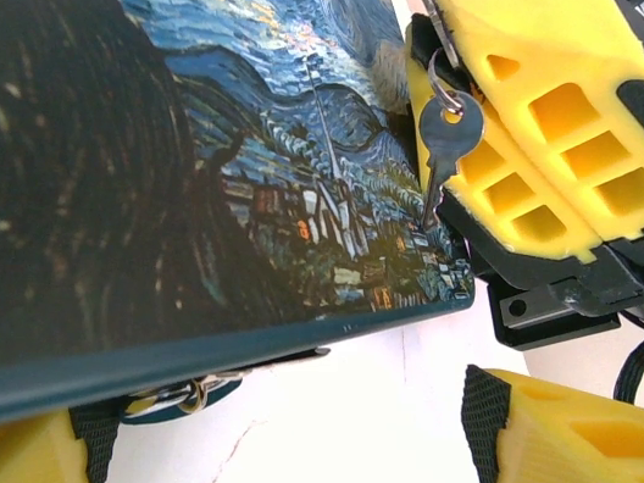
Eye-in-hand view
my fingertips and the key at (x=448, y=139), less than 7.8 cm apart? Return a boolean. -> true
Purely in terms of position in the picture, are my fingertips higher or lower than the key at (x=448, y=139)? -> lower
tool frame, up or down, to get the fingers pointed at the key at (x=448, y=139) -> up
